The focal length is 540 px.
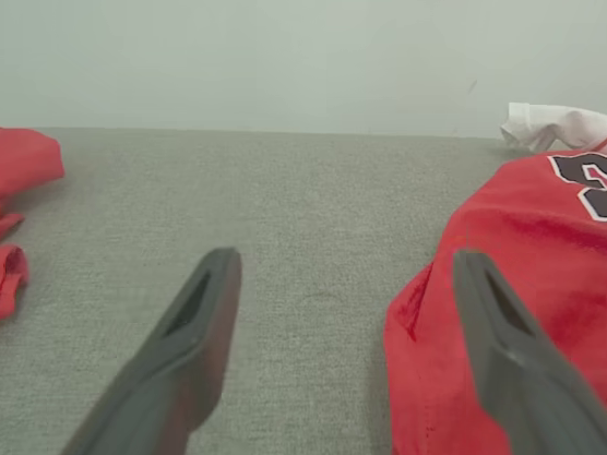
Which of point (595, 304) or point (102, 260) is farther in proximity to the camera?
point (102, 260)

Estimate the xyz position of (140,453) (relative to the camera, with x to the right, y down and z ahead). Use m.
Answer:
(-0.020, 0.028, 0.066)

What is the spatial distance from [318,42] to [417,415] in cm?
50.0

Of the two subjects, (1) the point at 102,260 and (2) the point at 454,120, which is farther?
(2) the point at 454,120

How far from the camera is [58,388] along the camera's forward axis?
0.227 metres

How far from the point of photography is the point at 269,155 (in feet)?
1.352

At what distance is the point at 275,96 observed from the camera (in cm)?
63.6

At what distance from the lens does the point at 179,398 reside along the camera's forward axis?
0.248 ft

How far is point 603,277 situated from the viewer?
0.259m

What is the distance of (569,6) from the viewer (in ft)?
1.948

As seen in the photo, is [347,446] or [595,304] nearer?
[347,446]

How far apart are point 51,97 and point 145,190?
349mm

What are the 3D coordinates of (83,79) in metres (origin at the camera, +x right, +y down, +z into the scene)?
(-0.252, -0.171, 0.617)

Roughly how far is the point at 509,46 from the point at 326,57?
8.58 inches

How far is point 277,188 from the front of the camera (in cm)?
36.2

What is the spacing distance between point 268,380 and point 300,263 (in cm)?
7.7

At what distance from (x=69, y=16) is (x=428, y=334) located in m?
0.543

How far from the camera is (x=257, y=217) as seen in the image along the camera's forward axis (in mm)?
329

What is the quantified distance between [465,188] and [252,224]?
0.507 ft

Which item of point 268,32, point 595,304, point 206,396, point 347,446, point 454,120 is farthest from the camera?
point 454,120

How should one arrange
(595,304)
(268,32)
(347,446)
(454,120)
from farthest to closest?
(454,120), (268,32), (595,304), (347,446)

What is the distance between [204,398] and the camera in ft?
0.281

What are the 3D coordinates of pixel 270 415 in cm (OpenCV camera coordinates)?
(-1.3, 7.6, 21.8)
